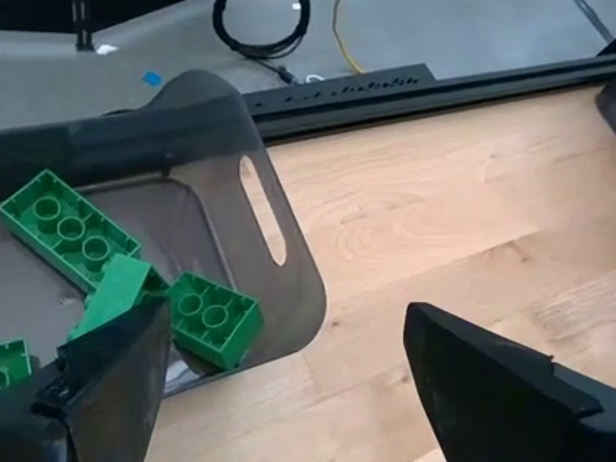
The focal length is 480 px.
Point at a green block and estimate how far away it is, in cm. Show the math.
Location: (57, 223)
Opposite edges: (45, 258), (90, 204)
Apparent size = sqrt((90 - 45)^2 + (258 - 204)^2) = 70 px
Physical size: about 3.5 cm
Depth = focal length * physical size / apparent size = 480 * 3.5 / 70 = 24.0 cm
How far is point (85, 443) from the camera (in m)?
0.064
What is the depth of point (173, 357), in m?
0.249
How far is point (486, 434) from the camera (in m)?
0.075
